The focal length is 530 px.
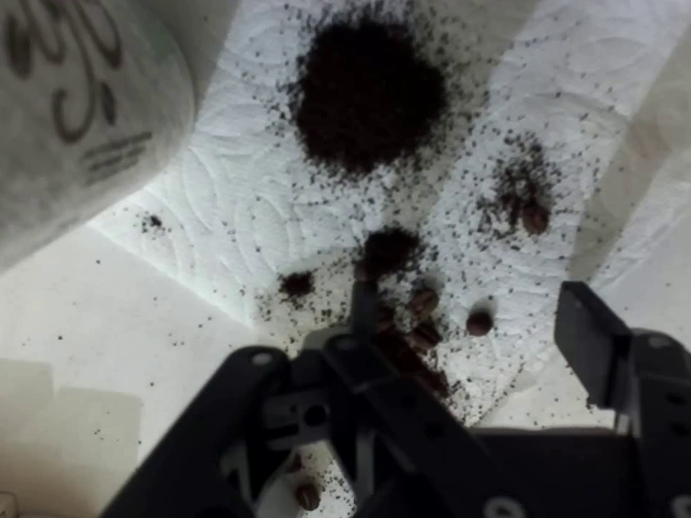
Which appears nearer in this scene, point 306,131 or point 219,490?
point 219,490

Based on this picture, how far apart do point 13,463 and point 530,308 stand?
0.639 ft

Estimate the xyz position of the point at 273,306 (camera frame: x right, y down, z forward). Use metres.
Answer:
(-0.024, 0.016, 0.178)

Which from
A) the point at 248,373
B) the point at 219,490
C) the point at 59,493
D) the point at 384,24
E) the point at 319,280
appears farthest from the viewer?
the point at 59,493

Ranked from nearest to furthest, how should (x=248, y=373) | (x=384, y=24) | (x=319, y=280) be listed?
(x=248, y=373)
(x=384, y=24)
(x=319, y=280)

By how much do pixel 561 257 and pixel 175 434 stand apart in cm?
12.8

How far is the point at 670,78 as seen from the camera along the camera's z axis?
6.03 inches

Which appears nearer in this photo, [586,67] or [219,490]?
[219,490]

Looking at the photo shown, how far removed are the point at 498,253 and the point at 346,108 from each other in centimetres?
6.6

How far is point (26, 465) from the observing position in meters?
0.200

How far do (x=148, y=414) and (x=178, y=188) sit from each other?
0.272 feet

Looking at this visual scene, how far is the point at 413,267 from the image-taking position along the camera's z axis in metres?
0.172

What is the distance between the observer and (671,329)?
0.570 feet

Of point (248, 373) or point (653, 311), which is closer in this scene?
point (248, 373)

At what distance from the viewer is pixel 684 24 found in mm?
149

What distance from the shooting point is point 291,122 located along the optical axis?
16.2 cm

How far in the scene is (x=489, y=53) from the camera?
0.504 ft

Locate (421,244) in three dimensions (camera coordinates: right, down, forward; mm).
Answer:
(25, -5, 170)

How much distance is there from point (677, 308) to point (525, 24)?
0.344 ft

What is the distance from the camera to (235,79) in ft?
0.523

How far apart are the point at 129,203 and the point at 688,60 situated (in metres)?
0.175

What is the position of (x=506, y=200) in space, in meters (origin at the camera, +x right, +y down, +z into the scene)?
(0.051, -0.019, 0.165)

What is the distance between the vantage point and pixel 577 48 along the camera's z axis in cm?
15.2
